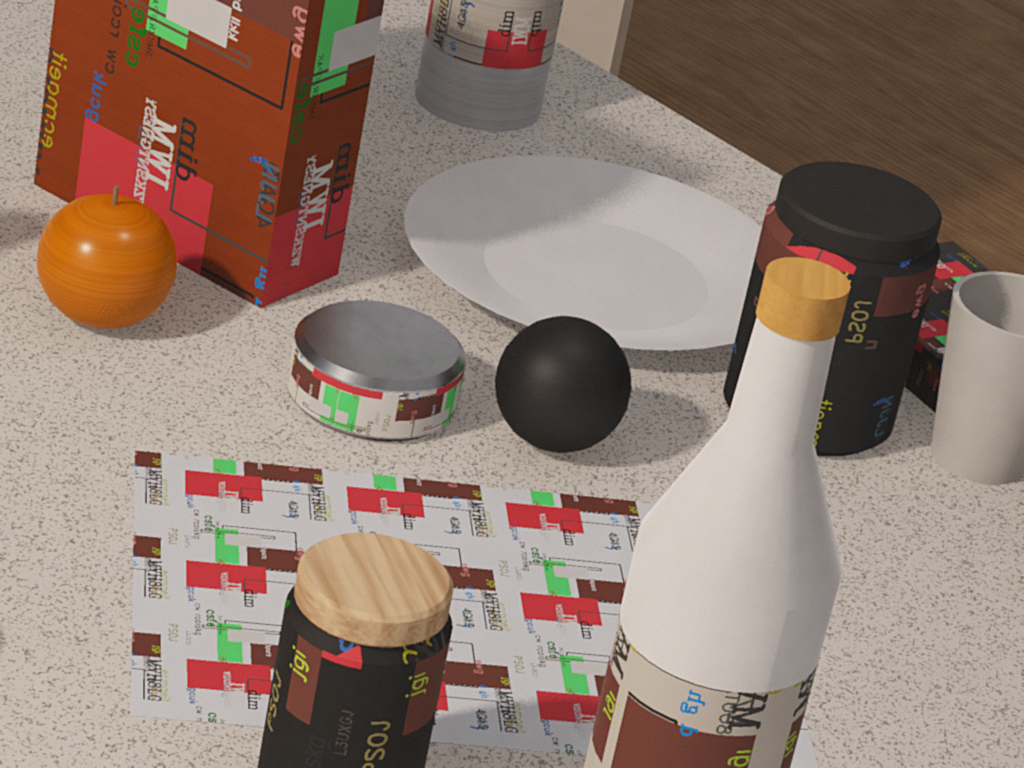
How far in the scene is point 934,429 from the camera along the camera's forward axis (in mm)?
1678

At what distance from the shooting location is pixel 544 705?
1430 mm

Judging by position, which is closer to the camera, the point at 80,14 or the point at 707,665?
the point at 707,665

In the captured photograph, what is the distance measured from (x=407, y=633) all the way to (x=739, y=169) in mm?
715

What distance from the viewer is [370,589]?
1.29 metres

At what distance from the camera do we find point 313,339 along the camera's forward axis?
1602 mm

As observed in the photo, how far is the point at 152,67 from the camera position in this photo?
1685 millimetres

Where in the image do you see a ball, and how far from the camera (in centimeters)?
(563, 384), 157.7 centimeters

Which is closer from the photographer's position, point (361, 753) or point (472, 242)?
point (361, 753)

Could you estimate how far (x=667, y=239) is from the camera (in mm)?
1829

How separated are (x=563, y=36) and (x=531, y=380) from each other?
1.29m

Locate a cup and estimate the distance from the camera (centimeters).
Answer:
[983,381], 163.3 centimeters

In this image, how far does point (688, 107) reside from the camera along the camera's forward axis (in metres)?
3.77

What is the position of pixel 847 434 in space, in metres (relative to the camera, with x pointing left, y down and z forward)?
(-0.168, 0.025, 1.650)

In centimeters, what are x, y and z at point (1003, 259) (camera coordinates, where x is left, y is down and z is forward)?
(-53.0, -13.4, 356.5)

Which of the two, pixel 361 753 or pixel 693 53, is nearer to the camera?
pixel 361 753

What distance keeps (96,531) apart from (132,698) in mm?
127

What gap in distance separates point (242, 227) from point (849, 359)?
1.034 ft

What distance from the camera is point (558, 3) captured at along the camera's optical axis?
6.251 feet
